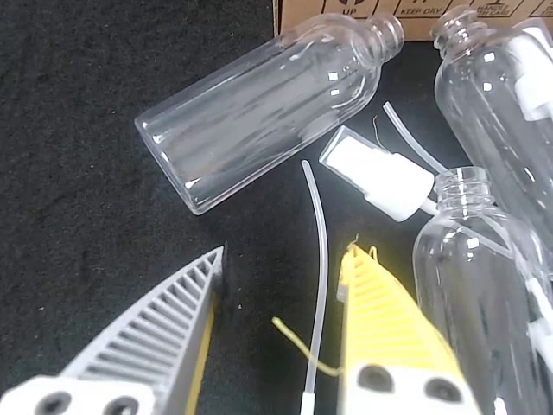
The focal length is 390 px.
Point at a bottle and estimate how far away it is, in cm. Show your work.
Location: (227, 129)
Opposite edges: (252, 51), (309, 143)
Span in the image = √((309 - 252)² + (143 - 51)²) = 108 px
Actual span ≈ 4.2 cm
Distance = focal length · actual span / span in the image = 390 · 4.2 / 108 = 15.2 cm
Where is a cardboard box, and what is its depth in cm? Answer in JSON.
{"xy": [417, 15], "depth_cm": 16.4}
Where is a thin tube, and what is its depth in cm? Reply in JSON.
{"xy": [321, 228], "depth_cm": 16.6}
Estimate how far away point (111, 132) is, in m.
0.184
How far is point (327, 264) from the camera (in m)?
0.161
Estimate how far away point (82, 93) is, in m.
0.191
